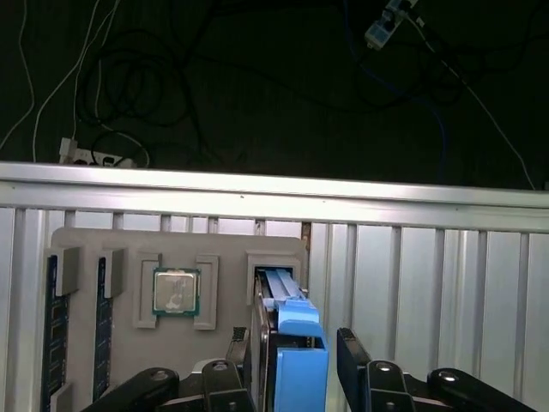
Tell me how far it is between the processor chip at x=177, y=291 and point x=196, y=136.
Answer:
92.4 cm
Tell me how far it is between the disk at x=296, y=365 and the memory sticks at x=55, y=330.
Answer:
21.8 cm
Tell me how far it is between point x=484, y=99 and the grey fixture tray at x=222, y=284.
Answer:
126.5 cm
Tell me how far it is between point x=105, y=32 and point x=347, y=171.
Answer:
92.7 cm
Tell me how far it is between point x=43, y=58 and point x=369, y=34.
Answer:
108.8 cm
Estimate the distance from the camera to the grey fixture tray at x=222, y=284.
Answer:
27.9 cm
